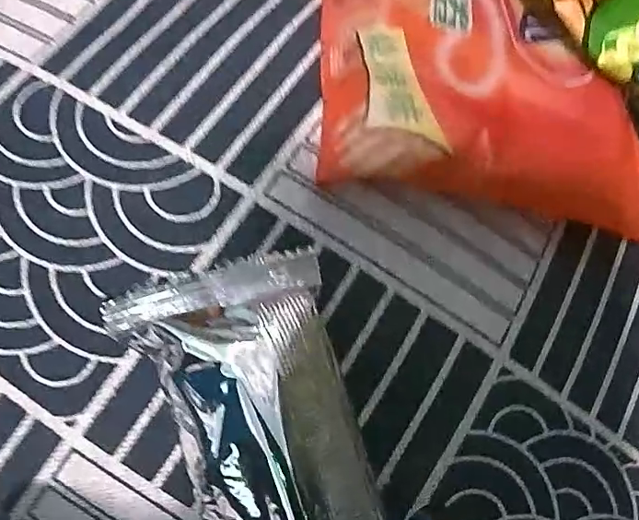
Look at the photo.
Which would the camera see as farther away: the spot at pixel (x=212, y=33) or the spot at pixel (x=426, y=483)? spot at pixel (x=212, y=33)
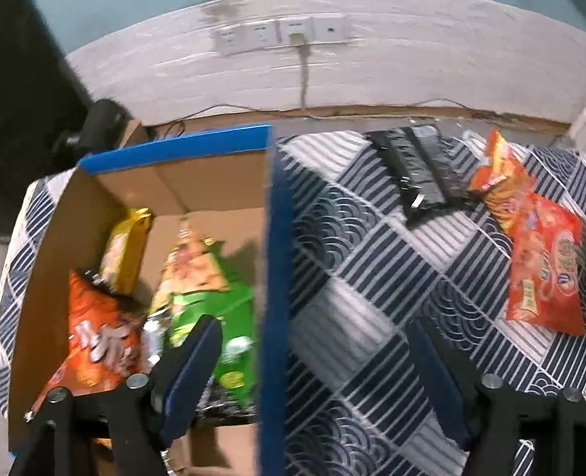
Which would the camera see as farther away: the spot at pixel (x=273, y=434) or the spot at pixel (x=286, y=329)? spot at pixel (x=286, y=329)
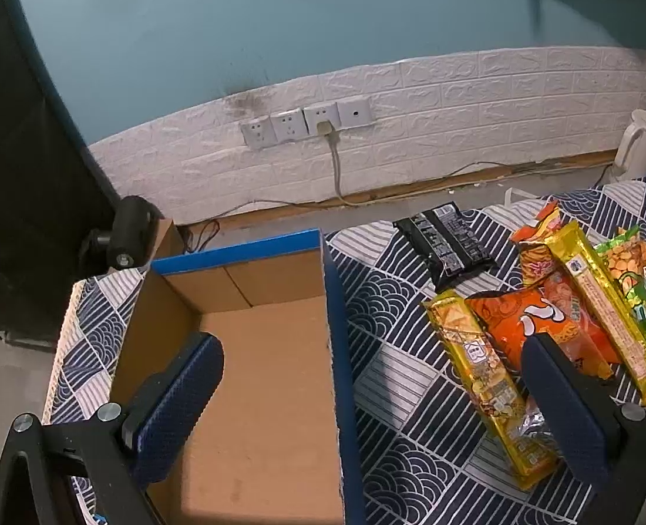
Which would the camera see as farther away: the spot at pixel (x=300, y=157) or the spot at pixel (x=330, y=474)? spot at pixel (x=300, y=157)
